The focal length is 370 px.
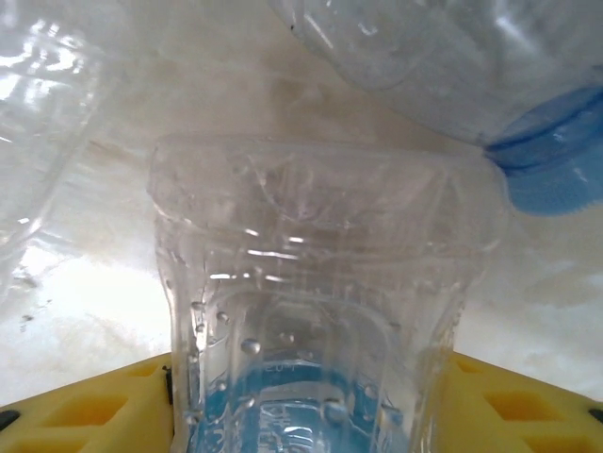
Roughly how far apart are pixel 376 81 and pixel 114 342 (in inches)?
4.73

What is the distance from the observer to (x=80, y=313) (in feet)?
0.398

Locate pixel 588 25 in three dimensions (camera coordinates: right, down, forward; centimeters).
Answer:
(8.0, -5.7, 10.2)

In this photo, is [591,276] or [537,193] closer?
[537,193]

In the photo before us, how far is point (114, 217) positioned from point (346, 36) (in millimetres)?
89

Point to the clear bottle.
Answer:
[311,283]

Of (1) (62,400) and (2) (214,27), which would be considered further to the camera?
(2) (214,27)

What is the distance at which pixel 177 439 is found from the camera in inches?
3.17

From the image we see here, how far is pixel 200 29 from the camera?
10.4 centimetres

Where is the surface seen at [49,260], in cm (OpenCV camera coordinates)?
(-8.0, 1.0, 11.6)

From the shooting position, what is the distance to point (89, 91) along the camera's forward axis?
105mm

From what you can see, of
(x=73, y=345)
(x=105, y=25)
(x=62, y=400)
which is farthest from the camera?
(x=73, y=345)

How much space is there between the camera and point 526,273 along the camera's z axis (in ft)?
0.434

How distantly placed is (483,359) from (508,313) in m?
0.020

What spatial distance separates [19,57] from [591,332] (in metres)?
0.213

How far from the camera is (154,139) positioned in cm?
11.0

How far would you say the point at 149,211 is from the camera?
115mm

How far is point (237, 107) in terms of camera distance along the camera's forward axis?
110 millimetres
